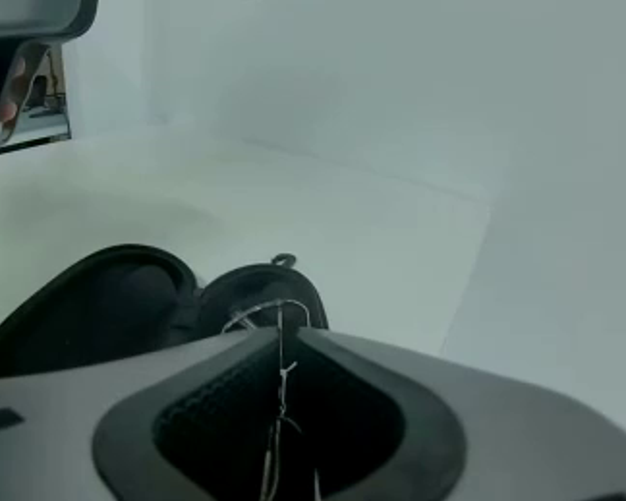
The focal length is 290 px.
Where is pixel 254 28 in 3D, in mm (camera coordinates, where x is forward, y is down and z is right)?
(422, -397, -104)

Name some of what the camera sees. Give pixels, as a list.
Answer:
- case (93, 302)
- thin wire-framed glasses (267, 324)

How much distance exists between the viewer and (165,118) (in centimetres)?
73.9

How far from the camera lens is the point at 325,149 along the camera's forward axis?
18.08 inches

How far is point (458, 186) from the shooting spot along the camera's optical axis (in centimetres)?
35.8

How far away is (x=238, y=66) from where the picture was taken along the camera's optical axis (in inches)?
19.19

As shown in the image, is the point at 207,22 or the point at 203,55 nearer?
the point at 207,22

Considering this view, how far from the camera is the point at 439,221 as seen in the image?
0.330m

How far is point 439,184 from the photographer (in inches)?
14.69

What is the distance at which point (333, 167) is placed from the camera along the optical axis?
455 millimetres

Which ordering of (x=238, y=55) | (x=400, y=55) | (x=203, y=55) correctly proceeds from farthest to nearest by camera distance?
(x=203, y=55), (x=238, y=55), (x=400, y=55)

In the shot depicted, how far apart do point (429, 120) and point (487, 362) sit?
0.397 m

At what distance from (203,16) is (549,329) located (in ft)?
2.799

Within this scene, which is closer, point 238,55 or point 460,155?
point 460,155

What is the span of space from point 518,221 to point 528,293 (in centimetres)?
10.6

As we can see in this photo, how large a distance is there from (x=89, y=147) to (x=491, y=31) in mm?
778

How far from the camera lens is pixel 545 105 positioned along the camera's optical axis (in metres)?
0.250

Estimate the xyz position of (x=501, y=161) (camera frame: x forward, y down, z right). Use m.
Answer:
(0.310, -0.099, 0.230)
